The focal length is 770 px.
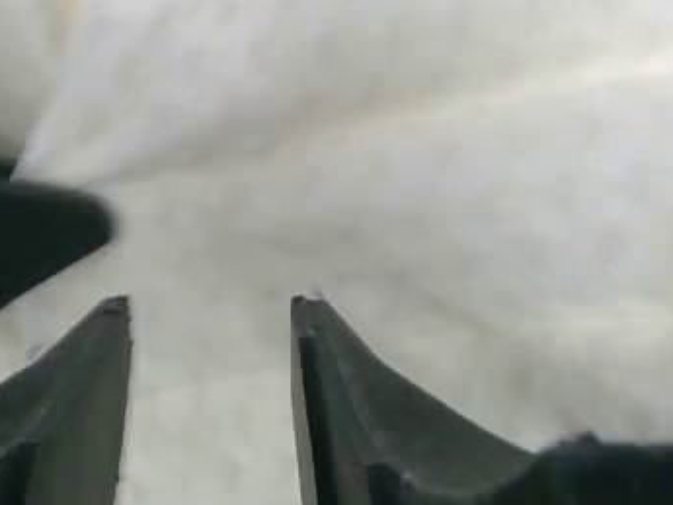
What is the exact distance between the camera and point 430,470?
0.229ft

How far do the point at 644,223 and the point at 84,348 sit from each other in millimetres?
141

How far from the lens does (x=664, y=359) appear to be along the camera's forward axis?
0.199 m

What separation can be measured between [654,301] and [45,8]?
17.1 centimetres

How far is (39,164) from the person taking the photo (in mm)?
189

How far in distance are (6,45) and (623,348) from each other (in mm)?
177

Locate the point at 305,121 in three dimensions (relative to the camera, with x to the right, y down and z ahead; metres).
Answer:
(-0.008, -0.034, 0.196)

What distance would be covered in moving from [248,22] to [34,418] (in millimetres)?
127

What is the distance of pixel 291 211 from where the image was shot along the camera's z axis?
0.201 m

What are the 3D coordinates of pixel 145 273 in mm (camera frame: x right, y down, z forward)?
(-53, 6, 207)

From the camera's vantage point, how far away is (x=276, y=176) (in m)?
0.199

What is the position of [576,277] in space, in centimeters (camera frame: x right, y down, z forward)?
(6.0, 0.6, 20.1)

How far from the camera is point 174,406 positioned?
0.704ft

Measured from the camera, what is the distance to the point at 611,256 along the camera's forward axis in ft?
0.648

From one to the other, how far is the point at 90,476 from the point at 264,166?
11.2 centimetres

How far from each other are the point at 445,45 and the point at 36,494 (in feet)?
0.491

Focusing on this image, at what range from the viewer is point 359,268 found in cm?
20.6

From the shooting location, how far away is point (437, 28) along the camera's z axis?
0.189 meters
